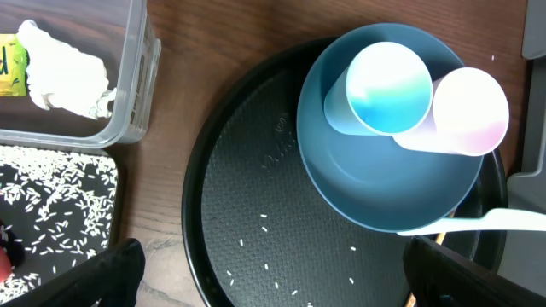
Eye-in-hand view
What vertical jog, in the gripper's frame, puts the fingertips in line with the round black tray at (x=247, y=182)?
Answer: down 7.8 centimetres
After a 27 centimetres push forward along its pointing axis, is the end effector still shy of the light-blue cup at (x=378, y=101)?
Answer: no
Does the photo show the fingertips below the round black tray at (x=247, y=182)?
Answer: yes
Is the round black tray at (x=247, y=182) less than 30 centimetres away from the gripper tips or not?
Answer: yes
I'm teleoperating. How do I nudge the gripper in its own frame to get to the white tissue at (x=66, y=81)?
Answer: left 17.7 centimetres / up 2.5 centimetres / forward 16.6 centimetres
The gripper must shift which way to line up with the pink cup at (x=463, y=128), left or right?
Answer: right
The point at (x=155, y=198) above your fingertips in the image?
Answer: yes
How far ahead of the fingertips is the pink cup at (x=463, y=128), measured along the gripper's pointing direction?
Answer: about 15.0 centimetres
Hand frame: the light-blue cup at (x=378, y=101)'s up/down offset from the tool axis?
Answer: up 0.1 centimetres
